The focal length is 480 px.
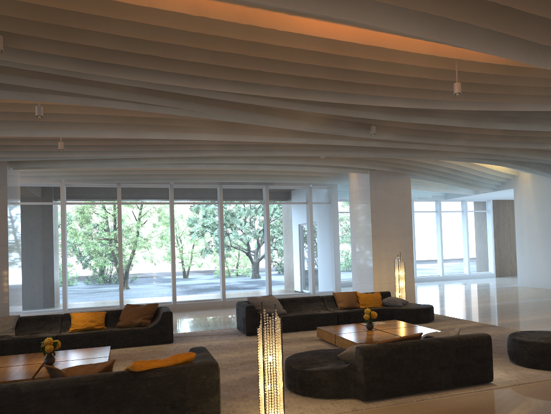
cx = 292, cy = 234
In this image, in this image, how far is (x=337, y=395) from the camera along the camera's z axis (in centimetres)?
508

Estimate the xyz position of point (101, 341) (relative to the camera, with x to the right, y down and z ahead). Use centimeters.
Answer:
(-323, 181, 810)

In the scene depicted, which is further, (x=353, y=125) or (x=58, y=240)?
(x=58, y=240)

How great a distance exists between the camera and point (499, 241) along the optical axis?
2165 centimetres

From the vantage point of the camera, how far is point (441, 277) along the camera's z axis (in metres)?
20.6

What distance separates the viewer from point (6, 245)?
9.74 m

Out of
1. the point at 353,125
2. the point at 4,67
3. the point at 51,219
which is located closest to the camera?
the point at 4,67

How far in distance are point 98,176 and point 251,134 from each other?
237 inches

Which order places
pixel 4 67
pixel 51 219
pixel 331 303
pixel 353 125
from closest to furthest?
pixel 4 67
pixel 353 125
pixel 331 303
pixel 51 219

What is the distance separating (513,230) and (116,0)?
839 inches

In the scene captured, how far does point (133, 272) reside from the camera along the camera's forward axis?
1305 cm

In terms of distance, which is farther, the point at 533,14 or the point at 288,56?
the point at 288,56

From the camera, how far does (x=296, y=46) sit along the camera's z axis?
17.2ft

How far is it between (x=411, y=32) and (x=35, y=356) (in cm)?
639

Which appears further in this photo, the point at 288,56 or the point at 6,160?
the point at 6,160

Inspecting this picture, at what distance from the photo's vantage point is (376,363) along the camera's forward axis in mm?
4976

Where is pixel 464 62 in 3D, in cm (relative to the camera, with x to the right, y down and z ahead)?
(221, -221, 612)

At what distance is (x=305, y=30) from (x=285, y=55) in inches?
15.0

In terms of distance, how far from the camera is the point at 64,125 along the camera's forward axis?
7364 mm

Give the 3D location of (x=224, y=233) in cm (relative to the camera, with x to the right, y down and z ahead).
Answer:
(-196, -3, 1390)

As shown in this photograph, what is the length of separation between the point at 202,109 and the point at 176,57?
1375mm

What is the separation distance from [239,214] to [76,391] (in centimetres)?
1019

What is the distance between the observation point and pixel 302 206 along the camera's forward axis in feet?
48.3
